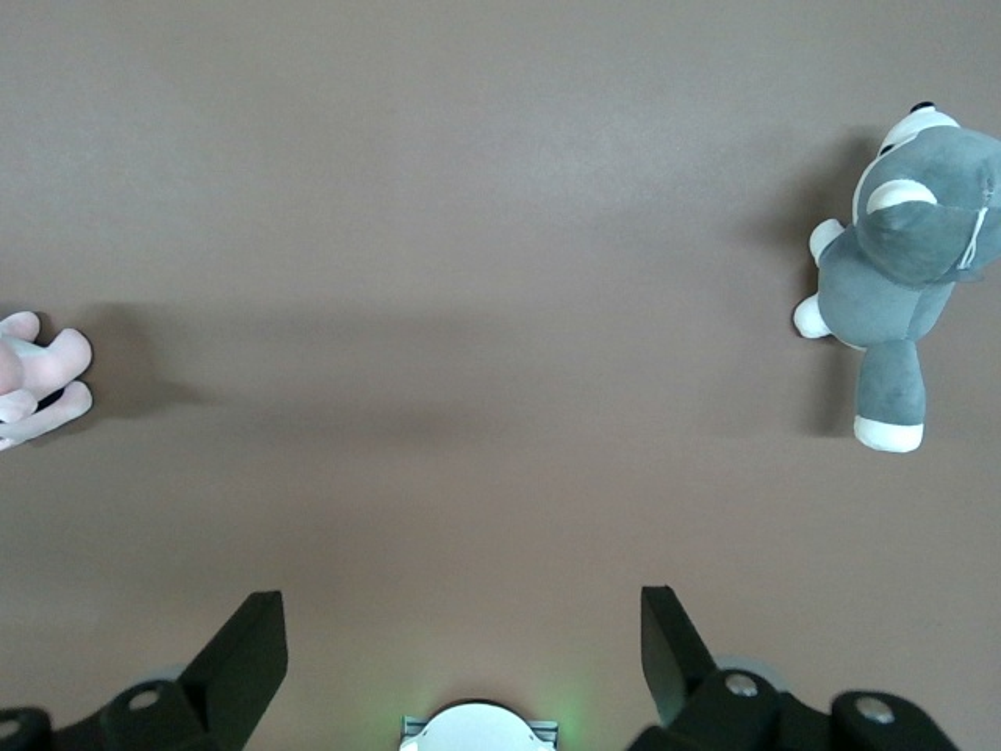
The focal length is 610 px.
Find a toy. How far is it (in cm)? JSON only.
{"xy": [923, 233], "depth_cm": 42.2}
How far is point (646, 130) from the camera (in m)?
0.549
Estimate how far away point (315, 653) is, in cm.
68.9
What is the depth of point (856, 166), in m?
0.551
